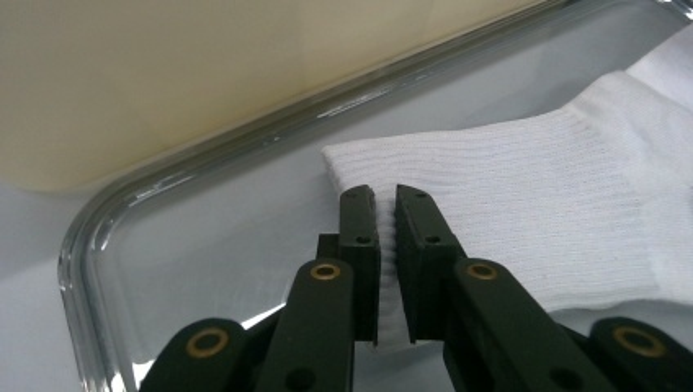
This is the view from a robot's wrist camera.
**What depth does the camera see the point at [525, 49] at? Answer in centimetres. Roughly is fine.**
It's 17 cm away.

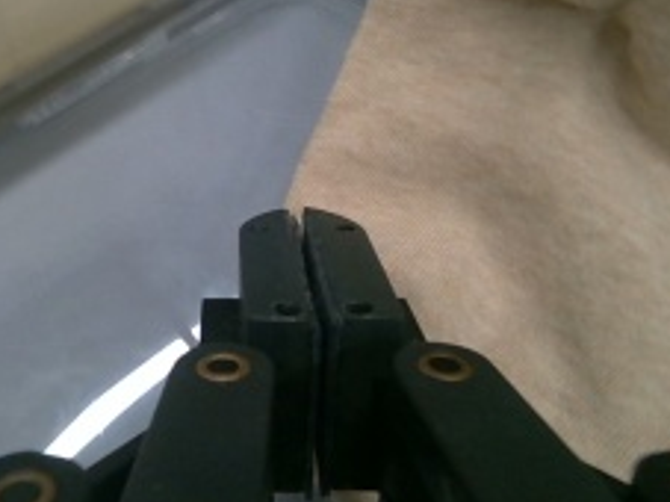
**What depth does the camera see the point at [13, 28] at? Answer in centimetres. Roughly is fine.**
It's 12 cm away.

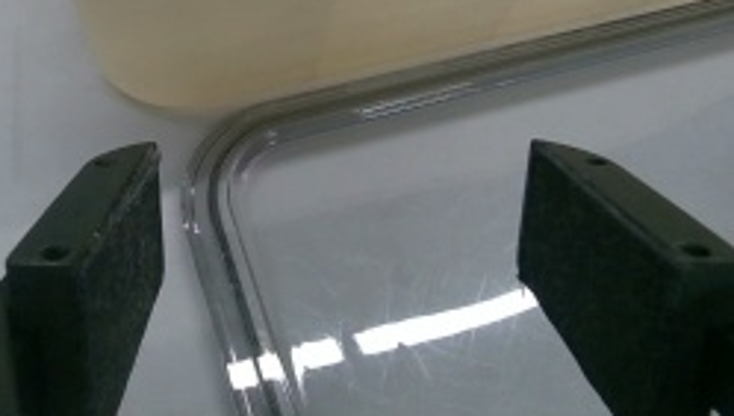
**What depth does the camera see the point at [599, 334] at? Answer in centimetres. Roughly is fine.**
It's 9 cm away.

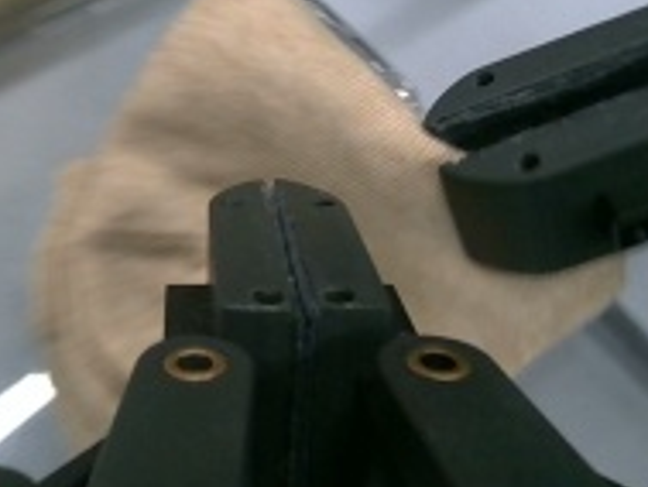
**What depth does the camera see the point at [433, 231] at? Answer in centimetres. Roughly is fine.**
It's 11 cm away.

